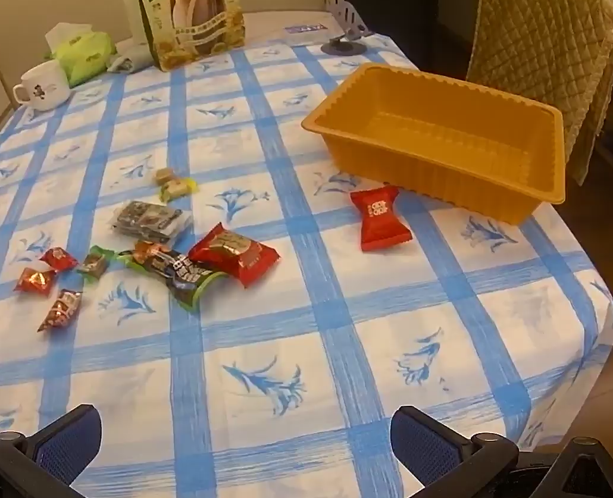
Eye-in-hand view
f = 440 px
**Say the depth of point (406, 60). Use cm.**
76.1 cm

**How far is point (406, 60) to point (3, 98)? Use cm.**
141.2 cm

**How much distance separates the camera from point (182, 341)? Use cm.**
34.5 cm

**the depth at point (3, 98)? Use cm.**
130.9 cm

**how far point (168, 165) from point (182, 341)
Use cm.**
27.0 cm

